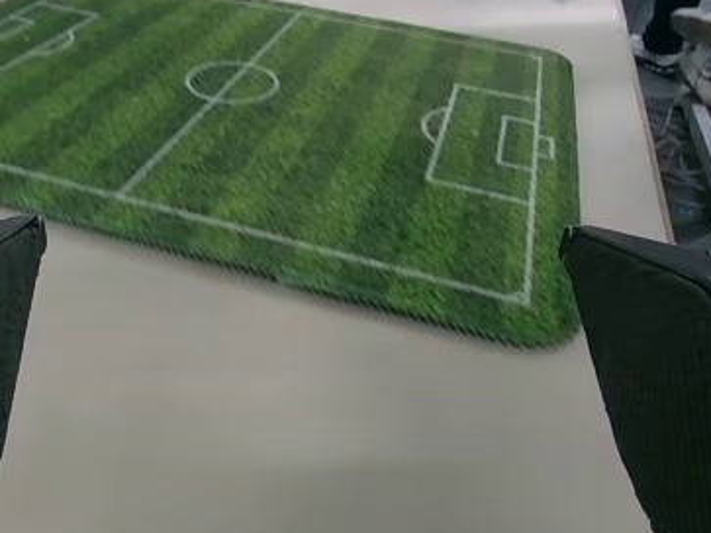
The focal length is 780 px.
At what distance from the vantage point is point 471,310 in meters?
0.18

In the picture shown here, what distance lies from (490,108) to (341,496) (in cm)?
17.7

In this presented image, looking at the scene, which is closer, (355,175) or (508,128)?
(355,175)

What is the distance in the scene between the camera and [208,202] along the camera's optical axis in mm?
203

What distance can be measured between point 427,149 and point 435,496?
0.13 m

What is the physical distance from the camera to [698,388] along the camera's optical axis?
7.9cm

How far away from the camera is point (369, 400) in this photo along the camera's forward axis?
0.521ft

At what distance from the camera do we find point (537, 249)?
0.681 feet

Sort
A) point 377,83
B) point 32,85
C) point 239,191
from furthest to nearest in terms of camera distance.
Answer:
point 377,83 → point 32,85 → point 239,191

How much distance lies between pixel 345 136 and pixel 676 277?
0.571 ft

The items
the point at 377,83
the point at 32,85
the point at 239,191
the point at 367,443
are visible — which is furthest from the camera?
the point at 377,83

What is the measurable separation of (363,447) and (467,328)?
4.2 cm

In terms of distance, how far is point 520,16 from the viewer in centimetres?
37.0

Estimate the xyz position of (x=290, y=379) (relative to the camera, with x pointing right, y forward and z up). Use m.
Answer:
(-0.013, 0.160, -0.023)

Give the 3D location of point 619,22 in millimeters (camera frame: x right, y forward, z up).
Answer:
(128, 386, 120)

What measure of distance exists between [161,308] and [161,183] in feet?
0.16

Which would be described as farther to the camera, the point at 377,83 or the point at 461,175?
the point at 377,83

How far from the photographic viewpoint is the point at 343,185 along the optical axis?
0.22m

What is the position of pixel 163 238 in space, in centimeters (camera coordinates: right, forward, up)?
(-4.8, 18.8, 0.7)

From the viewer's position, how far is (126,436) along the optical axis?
0.464ft

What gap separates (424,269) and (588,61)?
185 mm

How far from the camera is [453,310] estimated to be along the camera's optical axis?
18.2cm
